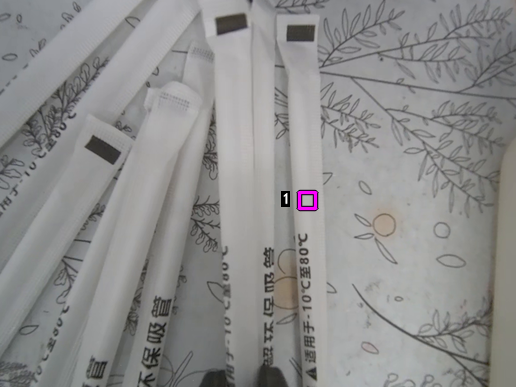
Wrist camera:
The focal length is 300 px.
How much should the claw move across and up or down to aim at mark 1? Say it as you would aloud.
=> Right: two centimetres, then up: four centimetres.
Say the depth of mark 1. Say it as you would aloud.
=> Ten centimetres.
